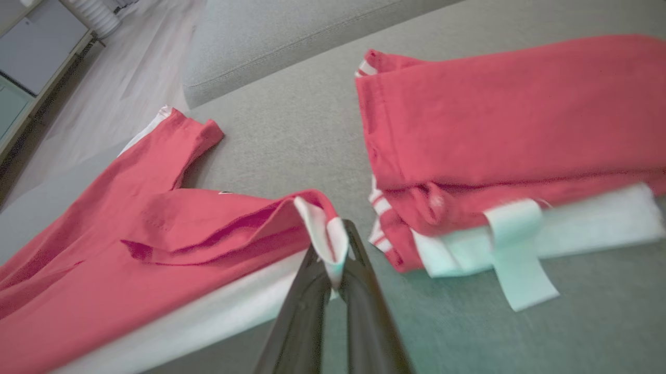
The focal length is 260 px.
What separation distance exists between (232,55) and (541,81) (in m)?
0.475

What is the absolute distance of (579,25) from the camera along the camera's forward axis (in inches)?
8.36

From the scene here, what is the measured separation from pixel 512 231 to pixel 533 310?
0.043 m

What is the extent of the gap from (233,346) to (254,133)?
0.194m

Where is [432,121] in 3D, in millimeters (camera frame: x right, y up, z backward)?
(61, 54, -159)

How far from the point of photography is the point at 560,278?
133 mm

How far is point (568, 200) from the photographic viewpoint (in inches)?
5.29

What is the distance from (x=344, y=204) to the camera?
0.188 m

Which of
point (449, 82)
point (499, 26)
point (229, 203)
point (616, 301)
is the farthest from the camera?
point (499, 26)

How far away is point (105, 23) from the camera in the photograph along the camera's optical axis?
7.418ft

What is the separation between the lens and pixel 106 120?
1386mm

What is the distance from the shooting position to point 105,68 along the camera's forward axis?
6.091 ft

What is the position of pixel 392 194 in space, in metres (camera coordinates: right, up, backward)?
(0.036, 0.008, -0.159)

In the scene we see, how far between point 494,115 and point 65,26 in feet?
10.122

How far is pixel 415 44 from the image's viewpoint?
10.32 inches

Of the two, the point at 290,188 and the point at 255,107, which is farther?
the point at 255,107

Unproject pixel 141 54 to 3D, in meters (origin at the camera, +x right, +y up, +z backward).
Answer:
(-1.323, 1.058, -1.708)

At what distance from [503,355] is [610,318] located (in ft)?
0.181

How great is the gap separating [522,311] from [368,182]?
12.0 centimetres

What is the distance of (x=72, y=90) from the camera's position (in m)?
1.911

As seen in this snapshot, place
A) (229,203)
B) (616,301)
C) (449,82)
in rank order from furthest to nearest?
(229,203) → (449,82) → (616,301)

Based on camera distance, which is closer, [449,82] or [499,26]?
[449,82]
